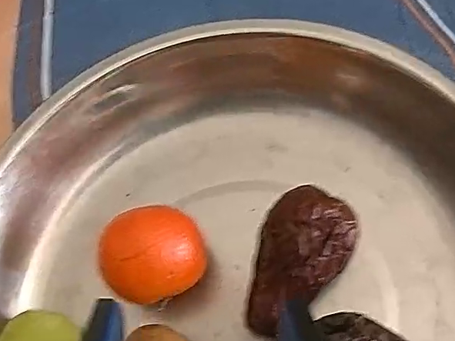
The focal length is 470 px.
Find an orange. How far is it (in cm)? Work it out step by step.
Pixel: (150, 254)
Edges: (101, 272), (200, 234)
Apparent span = sqrt((200 - 101)^2 + (272 - 234)^2) = 106 px
Physical span: about 3.7 cm
Depth = focal length * physical span / apparent span = 470 * 3.7 / 106 = 16.4 cm
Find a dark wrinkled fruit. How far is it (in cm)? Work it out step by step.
Pixel: (308, 237)
Edges: (259, 334), (329, 195)
Apparent span = sqrt((329 - 259)^2 + (334 - 195)^2) = 156 px
Physical span: about 5.3 cm
Depth = focal length * physical span / apparent span = 470 * 5.3 / 156 = 16.0 cm
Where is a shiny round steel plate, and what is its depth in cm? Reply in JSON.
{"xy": [205, 122], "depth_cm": 20.3}
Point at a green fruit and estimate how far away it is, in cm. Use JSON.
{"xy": [35, 334], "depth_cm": 15.0}
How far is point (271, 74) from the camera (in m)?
0.19
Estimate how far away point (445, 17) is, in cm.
21.0
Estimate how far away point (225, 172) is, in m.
0.20
